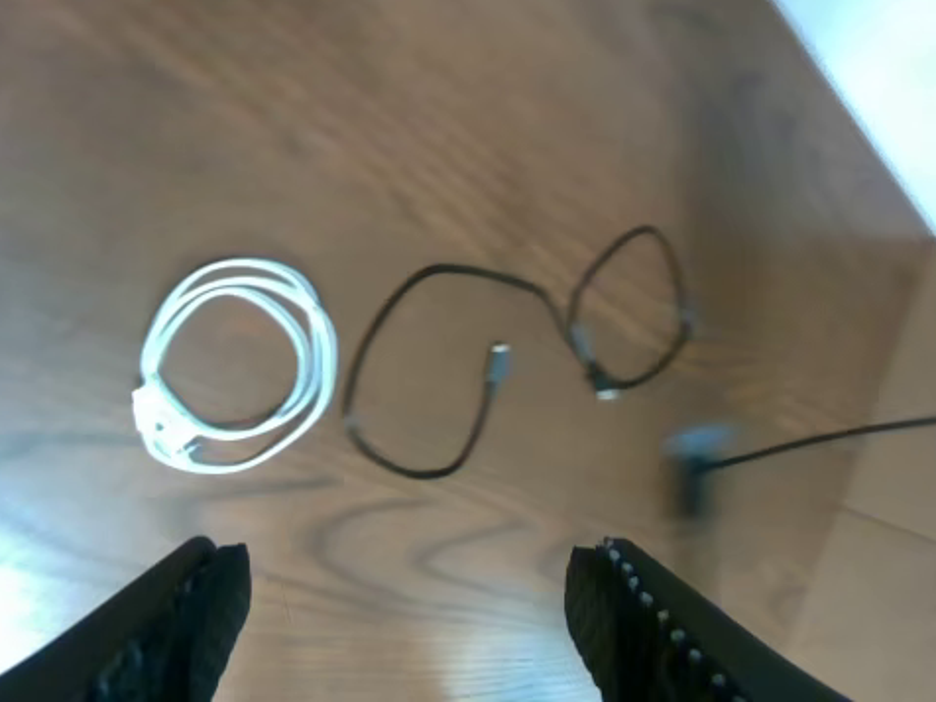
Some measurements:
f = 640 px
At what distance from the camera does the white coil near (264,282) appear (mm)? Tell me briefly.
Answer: The white coil near (264,282) has a depth from the camera of 374 mm.
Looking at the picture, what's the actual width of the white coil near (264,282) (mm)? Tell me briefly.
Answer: Side to side, the width of the white coil near (264,282) is about 117 mm.
